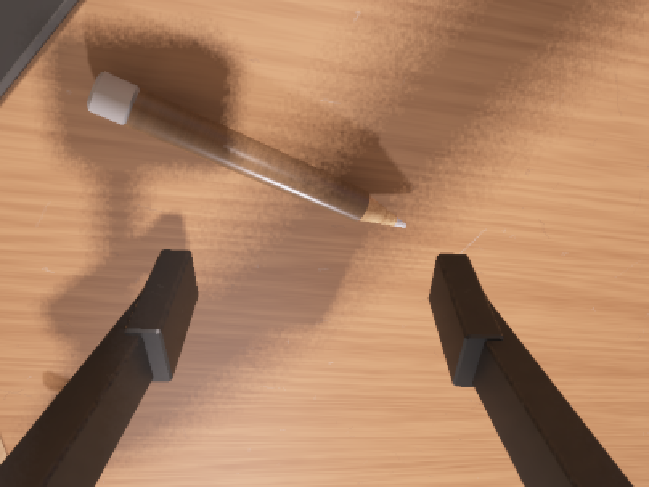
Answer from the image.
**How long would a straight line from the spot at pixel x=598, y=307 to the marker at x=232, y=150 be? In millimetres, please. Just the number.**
194

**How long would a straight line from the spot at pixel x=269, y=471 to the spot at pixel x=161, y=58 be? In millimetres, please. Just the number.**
256

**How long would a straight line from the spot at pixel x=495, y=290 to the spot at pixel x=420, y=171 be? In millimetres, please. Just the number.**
79

